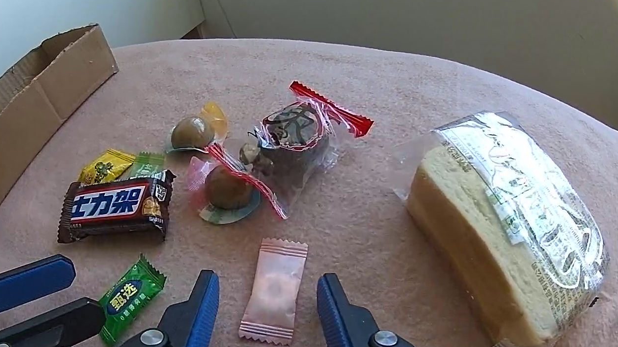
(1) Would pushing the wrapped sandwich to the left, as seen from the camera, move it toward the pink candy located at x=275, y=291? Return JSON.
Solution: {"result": "yes"}
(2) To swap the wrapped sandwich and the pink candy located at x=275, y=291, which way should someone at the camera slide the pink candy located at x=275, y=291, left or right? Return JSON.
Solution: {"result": "right"}
